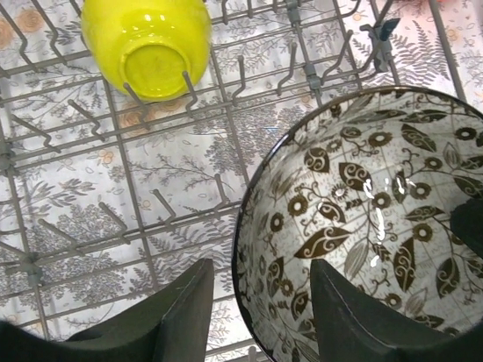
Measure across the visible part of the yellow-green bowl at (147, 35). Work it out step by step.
Physical span ≈ 9.6 cm
Edges: (90, 50), (208, 50)
Span in pixels = 208 - 90 = 118 px
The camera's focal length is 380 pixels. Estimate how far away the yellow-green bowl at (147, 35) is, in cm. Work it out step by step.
Distance = focal length * physical span / span in pixels = 380 * 9.6 / 118 = 30.9 cm
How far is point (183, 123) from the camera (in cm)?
40.0
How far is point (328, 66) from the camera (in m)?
0.411
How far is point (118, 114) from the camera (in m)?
0.378
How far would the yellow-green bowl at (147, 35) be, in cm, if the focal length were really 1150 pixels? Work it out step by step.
Distance = focal length * physical span / span in pixels = 1150 * 9.6 / 118 = 93.6 cm
